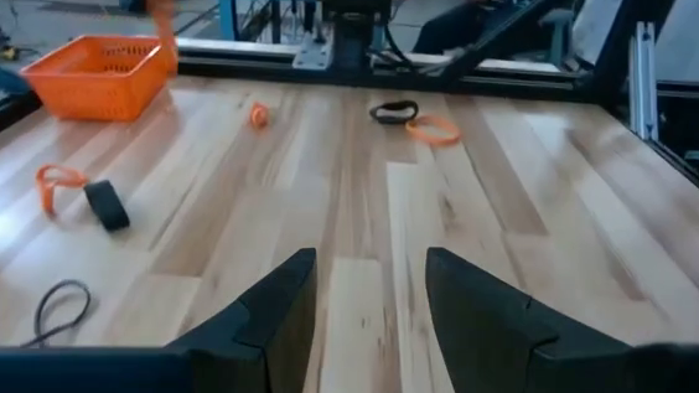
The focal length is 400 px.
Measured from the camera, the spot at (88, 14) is 3727 millimeters away.
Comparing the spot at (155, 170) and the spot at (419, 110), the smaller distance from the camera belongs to the spot at (155, 170).
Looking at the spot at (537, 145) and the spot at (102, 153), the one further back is the spot at (537, 145).
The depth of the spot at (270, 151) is 413 millimeters.
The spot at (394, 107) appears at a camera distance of 503 millimeters.
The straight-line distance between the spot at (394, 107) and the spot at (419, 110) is 38 millimeters.
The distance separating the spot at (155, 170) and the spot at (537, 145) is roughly 408 millimeters.
